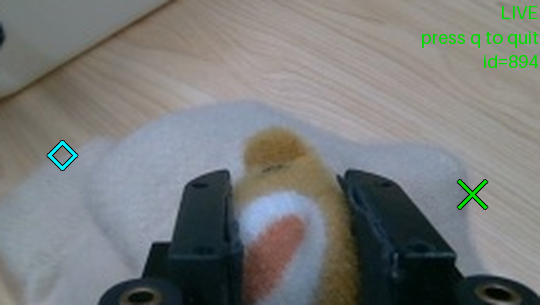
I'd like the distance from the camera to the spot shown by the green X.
~24.4 centimeters.
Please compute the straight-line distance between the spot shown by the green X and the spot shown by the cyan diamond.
~20.9 centimeters.
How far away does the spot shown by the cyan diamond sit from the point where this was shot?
~27.2 centimeters.
